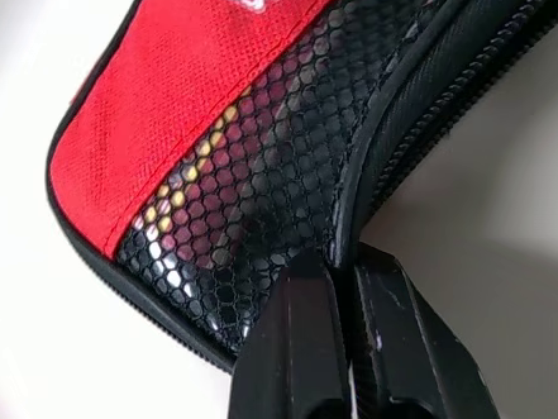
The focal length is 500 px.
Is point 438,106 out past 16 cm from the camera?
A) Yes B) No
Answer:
B
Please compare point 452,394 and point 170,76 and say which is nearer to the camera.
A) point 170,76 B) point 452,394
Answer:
B
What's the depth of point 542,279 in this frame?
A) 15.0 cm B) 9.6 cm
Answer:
B
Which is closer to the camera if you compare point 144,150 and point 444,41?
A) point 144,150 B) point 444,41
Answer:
B
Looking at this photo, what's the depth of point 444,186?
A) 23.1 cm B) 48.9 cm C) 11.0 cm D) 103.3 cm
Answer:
C
